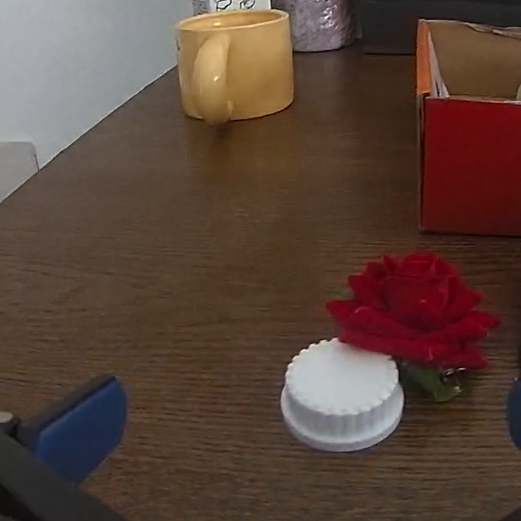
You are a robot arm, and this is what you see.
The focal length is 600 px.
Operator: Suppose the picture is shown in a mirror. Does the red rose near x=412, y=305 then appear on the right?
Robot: No
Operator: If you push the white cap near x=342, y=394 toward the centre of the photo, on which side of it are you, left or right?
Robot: Right
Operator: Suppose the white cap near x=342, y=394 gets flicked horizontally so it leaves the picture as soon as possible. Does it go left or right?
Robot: Right
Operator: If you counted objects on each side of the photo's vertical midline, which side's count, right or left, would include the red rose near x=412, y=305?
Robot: Right
